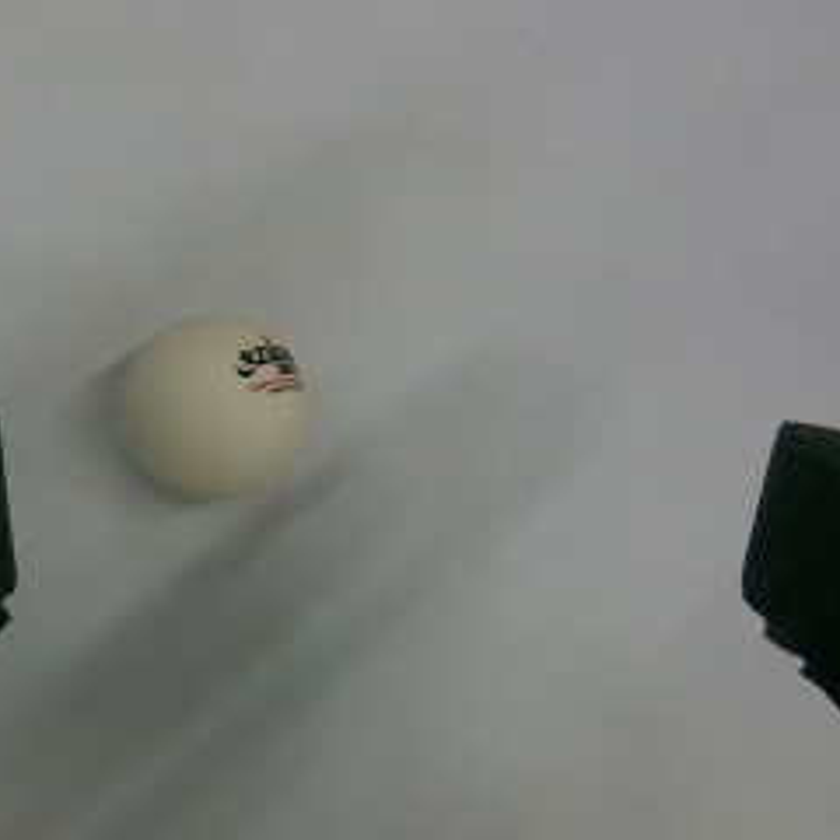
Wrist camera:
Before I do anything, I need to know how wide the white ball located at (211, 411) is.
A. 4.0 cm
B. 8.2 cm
A.
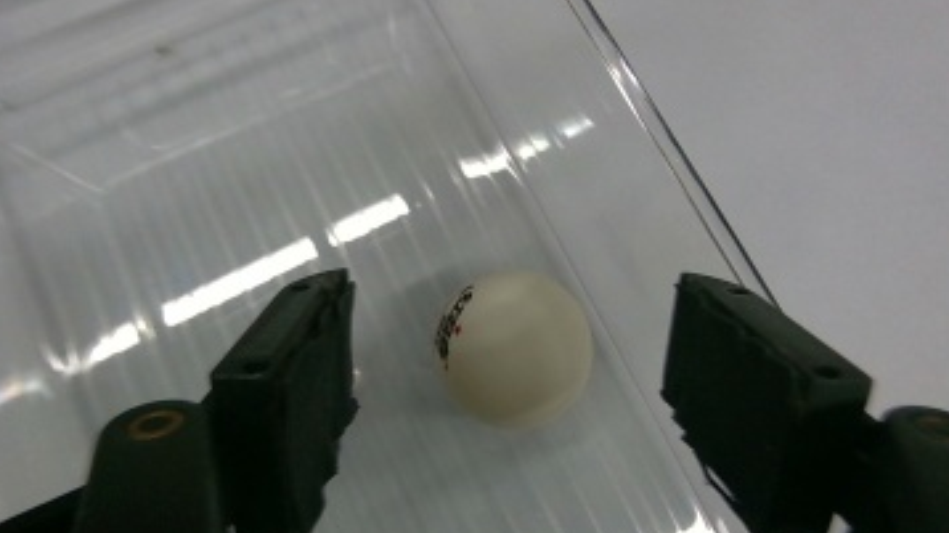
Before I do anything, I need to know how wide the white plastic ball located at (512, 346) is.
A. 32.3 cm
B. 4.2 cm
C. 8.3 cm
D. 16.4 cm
B.
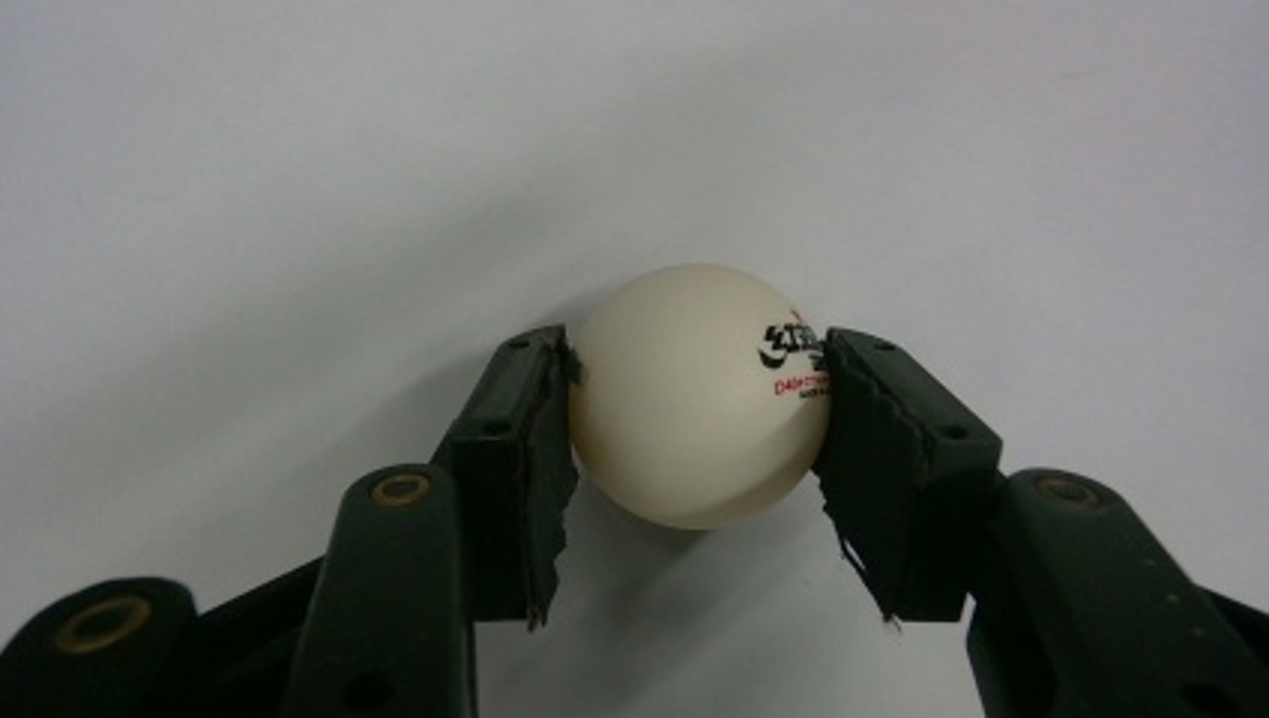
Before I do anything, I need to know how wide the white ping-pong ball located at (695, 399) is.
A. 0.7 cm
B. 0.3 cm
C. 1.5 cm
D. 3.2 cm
D.
